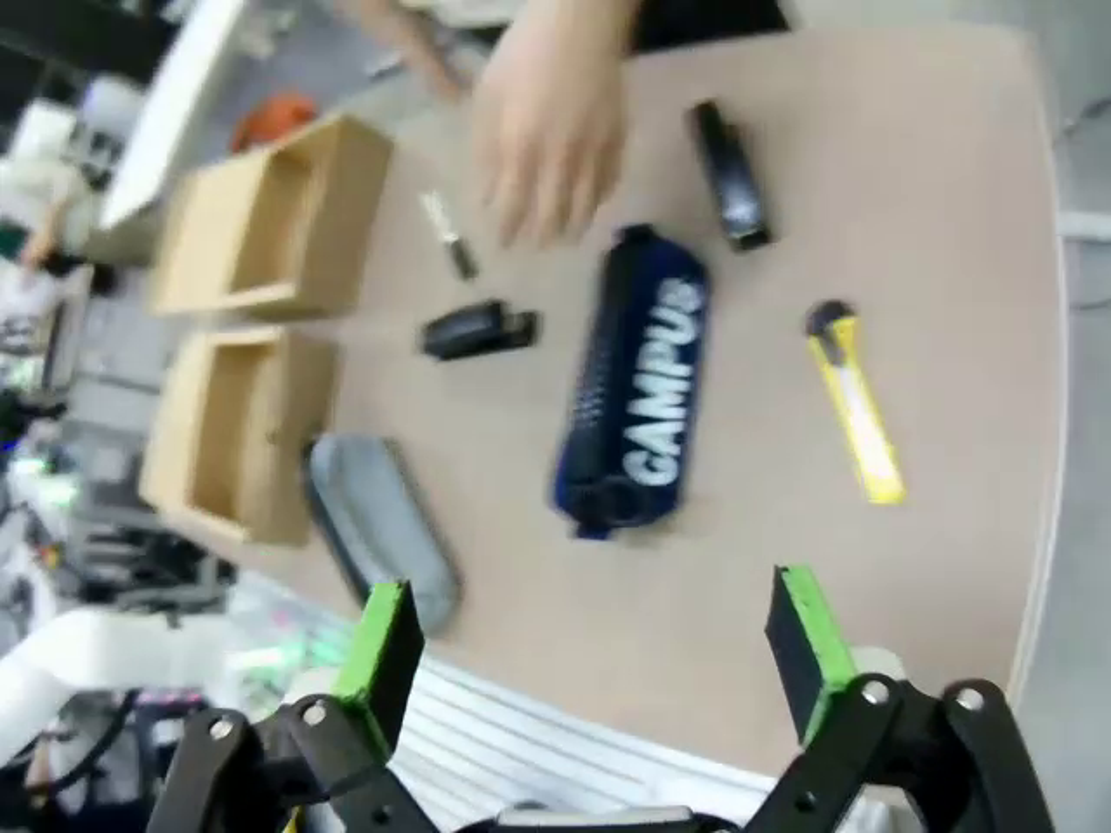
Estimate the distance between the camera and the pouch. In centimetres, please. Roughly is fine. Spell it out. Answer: forty-three centimetres
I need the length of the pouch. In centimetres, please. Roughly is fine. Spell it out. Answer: twenty-two centimetres
